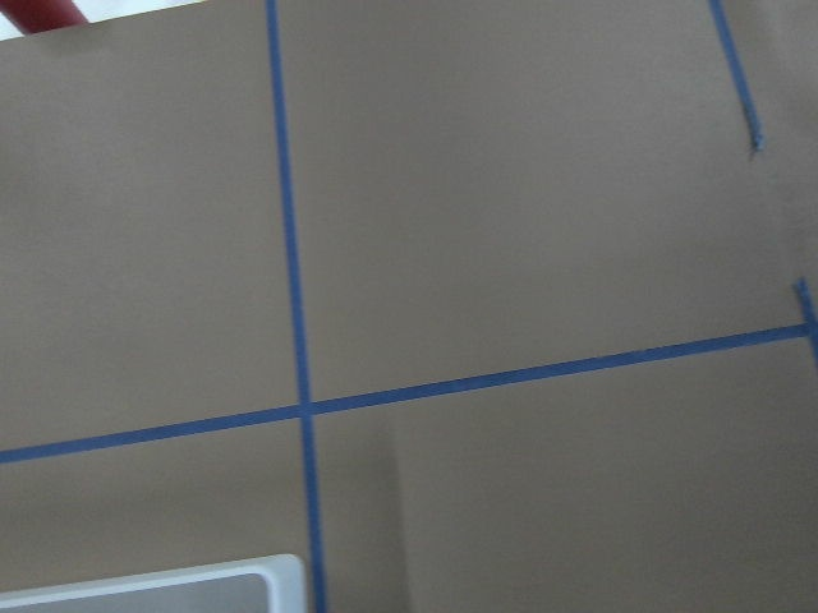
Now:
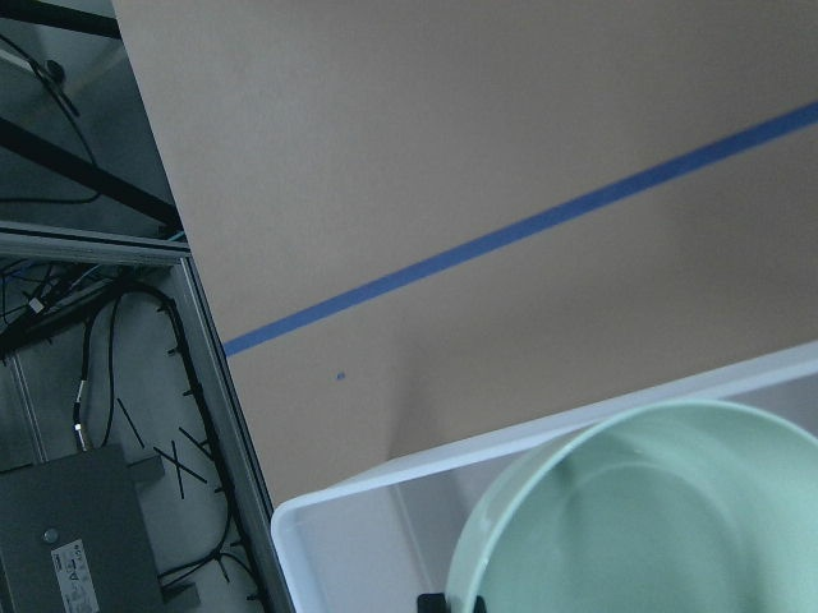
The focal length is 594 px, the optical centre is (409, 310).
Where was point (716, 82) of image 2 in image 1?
[223, 383]
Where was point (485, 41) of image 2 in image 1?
[102, 311]
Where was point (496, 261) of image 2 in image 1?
[61, 463]
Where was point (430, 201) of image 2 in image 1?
[31, 408]
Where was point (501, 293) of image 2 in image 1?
[58, 487]
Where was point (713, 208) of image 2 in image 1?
[200, 462]
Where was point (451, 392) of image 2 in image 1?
out of view
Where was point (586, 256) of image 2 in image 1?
[119, 474]
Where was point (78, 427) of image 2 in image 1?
out of view
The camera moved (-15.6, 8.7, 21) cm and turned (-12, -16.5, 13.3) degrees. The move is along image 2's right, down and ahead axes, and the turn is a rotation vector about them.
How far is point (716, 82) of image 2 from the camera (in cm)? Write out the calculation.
Same point in image 1: (223, 383)
Lens distortion: small
Corrected for the turn = (223, 383) rotated by (12, 16.5, -13.3) degrees = (406, 277)
Disparity in x = 406 - 716 = -310 px
Pixels from centre = 406 - 409 = -3 px
Depth = (focal length * move right - pixels from centre * move ahead) / disparity = (594 * (-15.6) - (-3) * 21) / (-310) = (-9266.4 - (-63)) / (-310) = -9203.4 / (-310) = 29.7 cm
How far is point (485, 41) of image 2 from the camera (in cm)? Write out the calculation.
Same point in image 1: (102, 311)
Lens distortion: small
Corrected for the turn = (102, 311) rotated by (12, 16.5, -13.3) degrees = (286, 238)
Disparity in x = 286 - 485 = -199 px
Pixels from centre = 286 - 409 = -123 px
Depth = (focal length * move right - pixels from centre * move ahead) / disparity = (594 * (-15.6) - (-123) * 21) / (-199) = (-9266.4 - (-2583)) / (-199) = -6683.4 / (-199) = 33.6 cm
